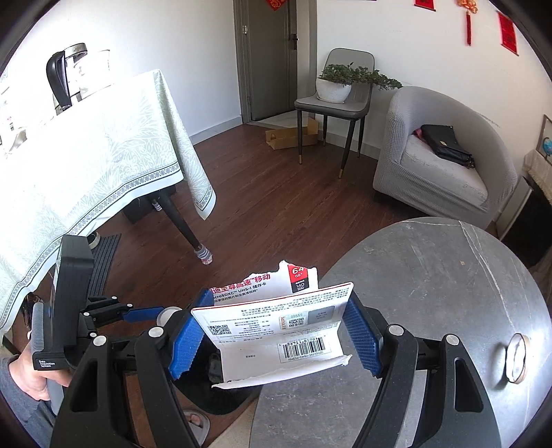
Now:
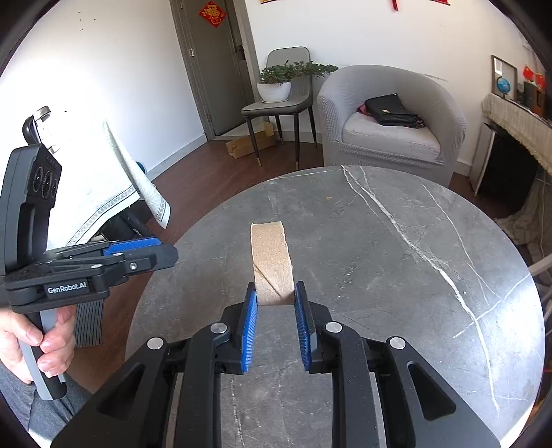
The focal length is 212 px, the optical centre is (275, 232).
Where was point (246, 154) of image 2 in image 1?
[285, 147]
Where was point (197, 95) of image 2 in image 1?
[241, 75]
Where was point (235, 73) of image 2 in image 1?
[283, 61]
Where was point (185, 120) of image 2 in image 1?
[224, 98]
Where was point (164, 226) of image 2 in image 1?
[204, 217]
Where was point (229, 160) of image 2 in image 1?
[266, 149]
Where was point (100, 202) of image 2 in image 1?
[131, 175]
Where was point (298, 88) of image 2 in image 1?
[355, 93]
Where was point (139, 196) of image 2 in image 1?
[182, 177]
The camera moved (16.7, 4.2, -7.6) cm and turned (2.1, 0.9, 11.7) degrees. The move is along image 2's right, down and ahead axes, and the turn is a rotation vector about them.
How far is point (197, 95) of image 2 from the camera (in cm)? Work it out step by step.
Match in image 1: (241, 75)
Lens distortion: too large to triangulate
Depth: about 183.0 cm
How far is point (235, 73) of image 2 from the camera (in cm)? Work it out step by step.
Match in image 1: (283, 61)
Lens distortion: too large to triangulate
Depth: about 204.1 cm
